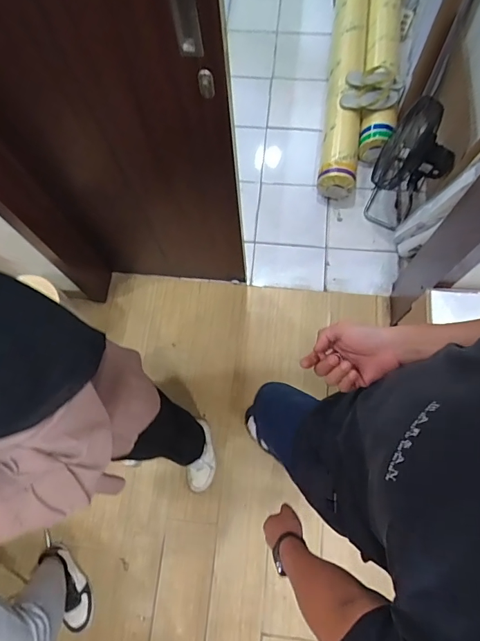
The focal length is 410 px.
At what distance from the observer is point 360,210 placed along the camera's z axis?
1.788 meters

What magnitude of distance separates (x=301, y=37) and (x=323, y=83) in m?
0.275

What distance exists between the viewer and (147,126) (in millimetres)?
922

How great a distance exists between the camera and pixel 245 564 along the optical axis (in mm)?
1415

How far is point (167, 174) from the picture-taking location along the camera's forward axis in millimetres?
1115

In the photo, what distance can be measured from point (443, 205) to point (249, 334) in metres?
0.829

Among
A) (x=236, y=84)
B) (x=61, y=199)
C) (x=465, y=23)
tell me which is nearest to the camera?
(x=61, y=199)

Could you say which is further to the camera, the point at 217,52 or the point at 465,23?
the point at 465,23

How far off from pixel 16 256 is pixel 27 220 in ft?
1.097

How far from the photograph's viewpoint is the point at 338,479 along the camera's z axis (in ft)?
1.666

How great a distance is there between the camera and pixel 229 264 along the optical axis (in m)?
1.623

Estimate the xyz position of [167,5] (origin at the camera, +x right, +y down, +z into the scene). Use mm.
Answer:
(-113, -492, 638)

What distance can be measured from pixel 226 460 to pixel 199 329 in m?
0.521

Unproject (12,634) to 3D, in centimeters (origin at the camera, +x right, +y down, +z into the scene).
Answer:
(-51.8, 71.5, 93.1)

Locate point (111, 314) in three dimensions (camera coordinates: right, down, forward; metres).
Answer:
(-0.526, -0.024, 1.675)

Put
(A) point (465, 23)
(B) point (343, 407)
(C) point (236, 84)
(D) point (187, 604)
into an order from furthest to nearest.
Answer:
(C) point (236, 84), (A) point (465, 23), (D) point (187, 604), (B) point (343, 407)

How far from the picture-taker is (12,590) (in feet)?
4.195

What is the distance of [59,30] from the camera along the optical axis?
2.303 feet

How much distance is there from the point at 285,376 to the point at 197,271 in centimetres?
54.7

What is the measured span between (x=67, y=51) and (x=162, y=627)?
1.647 m

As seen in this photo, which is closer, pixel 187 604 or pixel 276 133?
pixel 187 604

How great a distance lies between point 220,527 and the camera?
1429mm

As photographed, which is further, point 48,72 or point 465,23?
point 465,23
